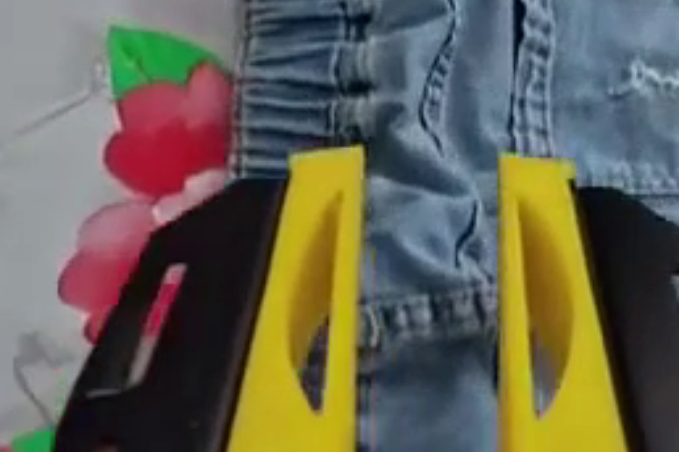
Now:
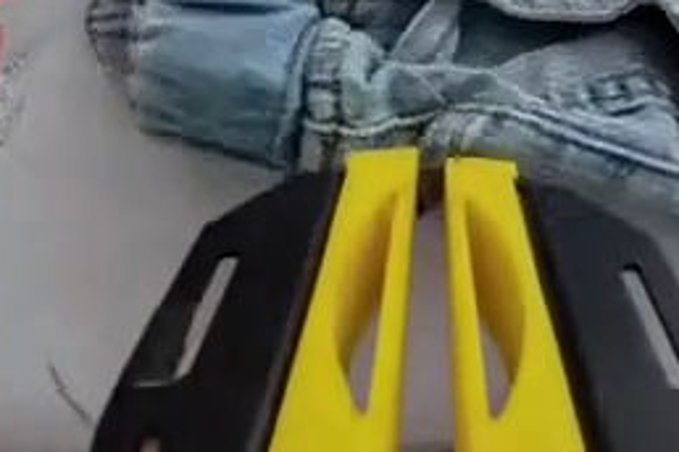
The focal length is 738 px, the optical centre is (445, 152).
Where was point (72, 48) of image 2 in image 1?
out of view
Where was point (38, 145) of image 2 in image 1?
out of view
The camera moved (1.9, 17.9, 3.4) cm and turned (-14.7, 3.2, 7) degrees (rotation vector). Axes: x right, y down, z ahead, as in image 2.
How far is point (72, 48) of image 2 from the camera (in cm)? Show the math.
Same point in image 1: out of view, so can't triangulate
Depth ≈ 20.2 cm
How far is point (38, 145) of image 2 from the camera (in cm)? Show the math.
Same point in image 1: out of view, so can't triangulate
Depth ≈ 19.4 cm
